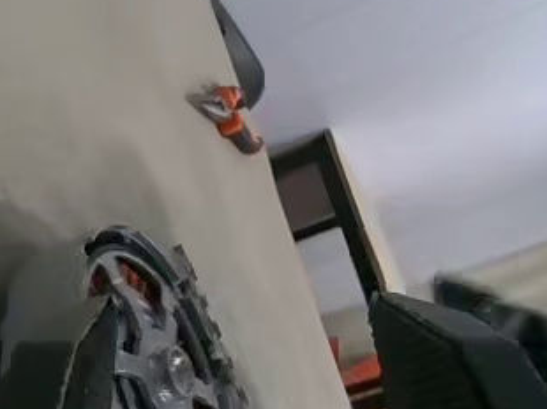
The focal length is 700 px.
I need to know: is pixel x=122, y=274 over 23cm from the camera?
No.
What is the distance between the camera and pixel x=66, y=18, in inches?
11in.
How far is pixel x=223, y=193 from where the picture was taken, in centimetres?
46cm.
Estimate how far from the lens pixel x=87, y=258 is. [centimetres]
17cm.
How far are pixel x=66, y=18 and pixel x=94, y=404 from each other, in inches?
9in.
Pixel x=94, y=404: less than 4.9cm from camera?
No.
